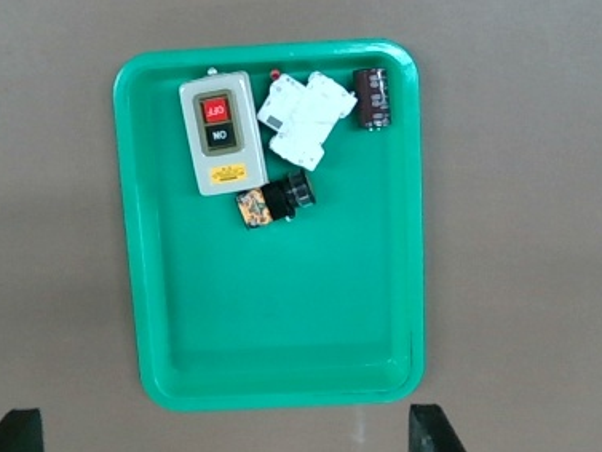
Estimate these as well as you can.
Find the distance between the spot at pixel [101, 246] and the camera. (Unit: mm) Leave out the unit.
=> 579
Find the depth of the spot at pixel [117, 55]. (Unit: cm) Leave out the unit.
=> 53.9
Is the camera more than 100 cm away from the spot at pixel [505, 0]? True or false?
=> False.
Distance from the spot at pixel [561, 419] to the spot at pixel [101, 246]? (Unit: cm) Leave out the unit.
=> 48.0
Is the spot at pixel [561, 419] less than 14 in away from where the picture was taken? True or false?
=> False.
